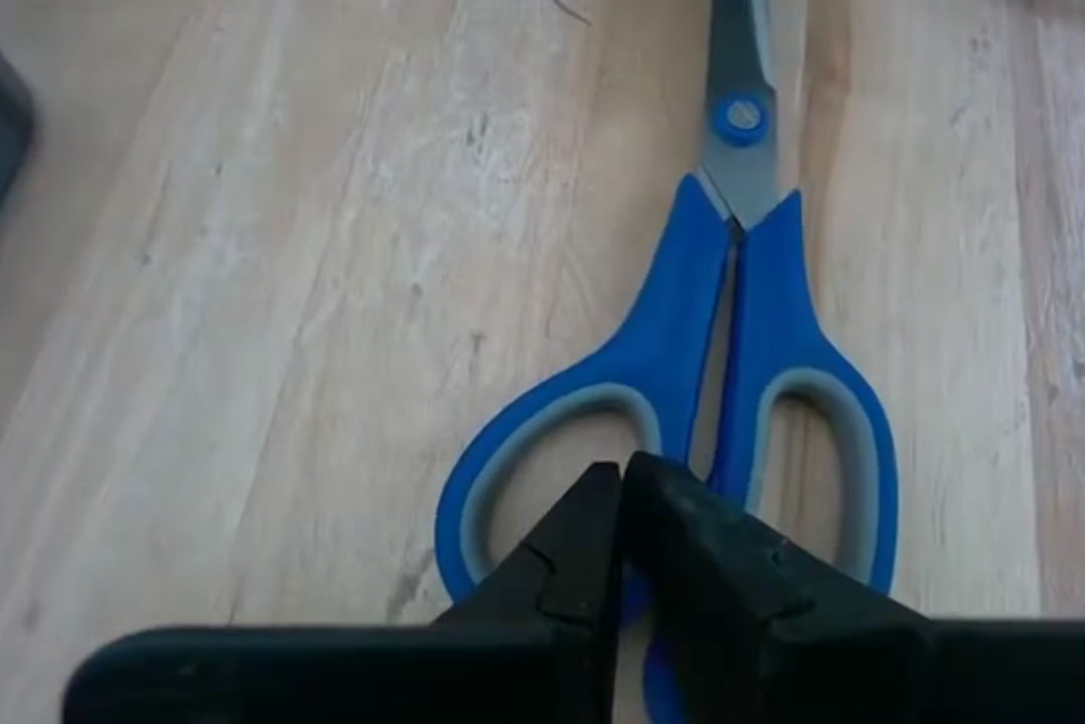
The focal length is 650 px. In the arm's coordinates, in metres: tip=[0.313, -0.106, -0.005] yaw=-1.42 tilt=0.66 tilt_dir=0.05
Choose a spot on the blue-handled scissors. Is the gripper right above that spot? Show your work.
Blue-handled scissors: pixel (694, 393)
Going straight down, the gripper lands at: (617, 491)
Error right in the picture ≈ 0.014 m
Error up in the picture ≈ 0.017 m
Picture right, in the arm's axes = (cos(yaw), sin(yaw)) = (cos(-1.42), sin(-1.42)) = (0.150, -0.989)
Picture up, in the arm's axes = (-sin(yaw), cos(yaw)) = (0.989, 0.150)
Move = error right × picture right + error up × picture up = 0.014 × (0.150, -0.989) + 0.017 × (0.989, 0.150) = (0.019, -0.011) m
Goal = tip + move = (0.313, -0.106) + (0.019, -0.011) = (0.332, -0.117) m
Distance to move = √(0.019² + (-0.011)²) = 0.022 m
Lined up (within 0.02 m)? 0.022 ≥ 0.02, so no
